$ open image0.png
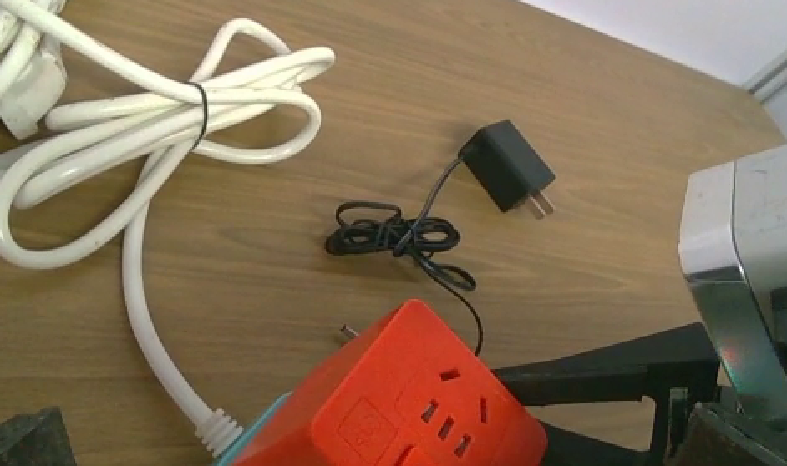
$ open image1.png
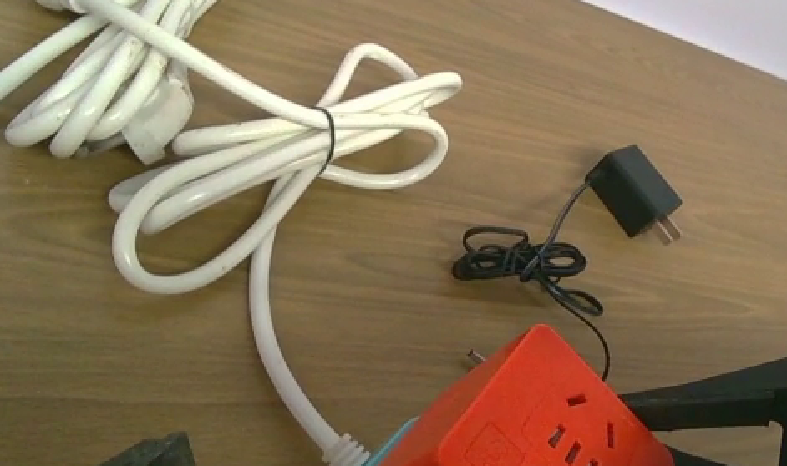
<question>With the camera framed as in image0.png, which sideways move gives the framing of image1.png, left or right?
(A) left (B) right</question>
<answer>A</answer>
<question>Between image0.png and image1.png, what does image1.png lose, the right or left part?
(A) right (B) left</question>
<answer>A</answer>
